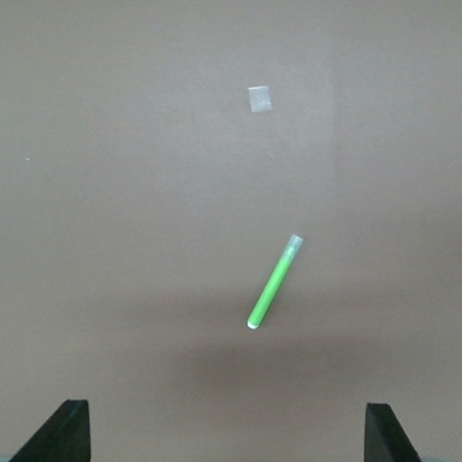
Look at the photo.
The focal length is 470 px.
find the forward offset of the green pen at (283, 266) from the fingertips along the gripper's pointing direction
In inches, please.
Estimated 17 inches.

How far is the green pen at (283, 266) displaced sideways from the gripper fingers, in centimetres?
It's 4 centimetres to the right.

